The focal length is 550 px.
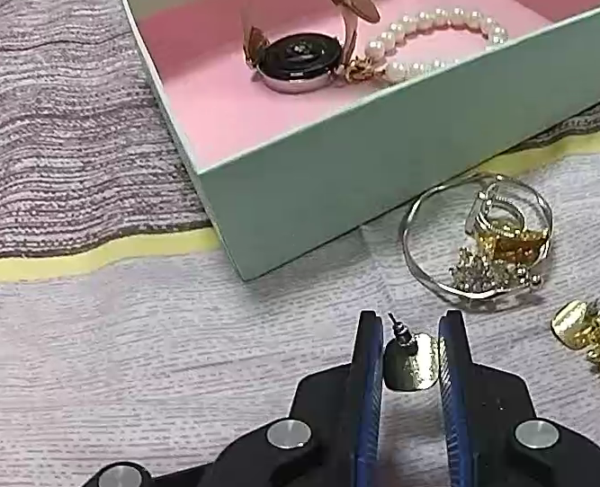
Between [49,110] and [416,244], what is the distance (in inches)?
7.42

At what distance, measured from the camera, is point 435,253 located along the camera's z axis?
0.568 ft

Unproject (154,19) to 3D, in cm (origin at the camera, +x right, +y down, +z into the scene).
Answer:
(-7.4, -10.5, 24.7)

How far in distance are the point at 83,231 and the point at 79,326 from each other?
44 mm

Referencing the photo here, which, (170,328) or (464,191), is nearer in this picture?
(170,328)

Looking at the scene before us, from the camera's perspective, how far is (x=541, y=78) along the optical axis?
17.6 centimetres

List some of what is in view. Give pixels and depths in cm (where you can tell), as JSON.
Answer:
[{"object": "loose gold earring", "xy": [598, 329], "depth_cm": 14.1}, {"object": "small gold earring", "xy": [414, 369], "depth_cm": 11.9}, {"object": "mint box", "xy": [436, 154], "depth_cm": 17.8}, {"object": "pearl bracelet", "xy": [436, 41]}, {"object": "watch", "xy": [304, 37], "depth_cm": 25.2}]

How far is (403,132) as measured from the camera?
6.47 inches

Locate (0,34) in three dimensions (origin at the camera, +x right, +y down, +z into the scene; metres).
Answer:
(-0.202, -0.126, 0.305)

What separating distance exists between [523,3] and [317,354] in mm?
224

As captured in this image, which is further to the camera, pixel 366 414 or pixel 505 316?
pixel 505 316

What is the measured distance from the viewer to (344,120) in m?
0.151

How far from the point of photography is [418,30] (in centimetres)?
25.9

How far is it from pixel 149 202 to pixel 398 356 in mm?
124

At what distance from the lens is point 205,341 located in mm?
163

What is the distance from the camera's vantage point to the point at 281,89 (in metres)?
0.241

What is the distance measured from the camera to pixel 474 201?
184 mm

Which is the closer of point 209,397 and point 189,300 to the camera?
point 209,397
